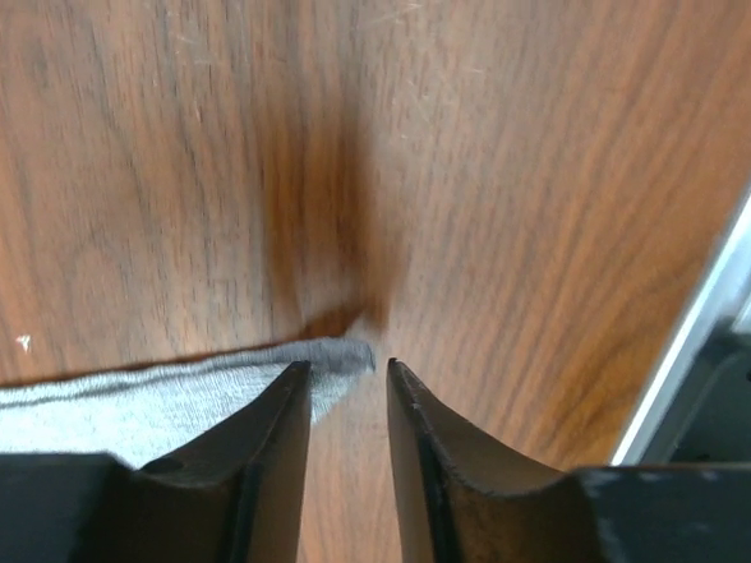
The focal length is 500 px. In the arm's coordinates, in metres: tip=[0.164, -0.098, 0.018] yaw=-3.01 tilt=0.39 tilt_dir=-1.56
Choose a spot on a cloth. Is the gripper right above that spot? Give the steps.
Cloth: at (142, 414)
Spot straight below the gripper: (346, 352)
Error right in the image: about -0.068 m
Error up in the image: about -0.021 m
Image right, in the arm's axes = (cos(yaw), sin(yaw)) = (cos(-3.01), sin(-3.01)) = (-0.991, -0.131)
Image up, in the arm's axes = (-sin(yaw), cos(yaw)) = (0.131, -0.991)
Move = error right * image right + error up * image up = -0.068 * (-0.991, -0.131) + (-0.021) * (0.131, -0.991) = (0.065, 0.030) m
Target = tip + move = (0.164, -0.098) + (0.065, 0.030) = (0.229, -0.068) m
Distance to move = sqrt(0.065^2 + 0.030^2) = 0.072 m
Lined up (within 0.02 m)? 0.072 >= 0.02, so no
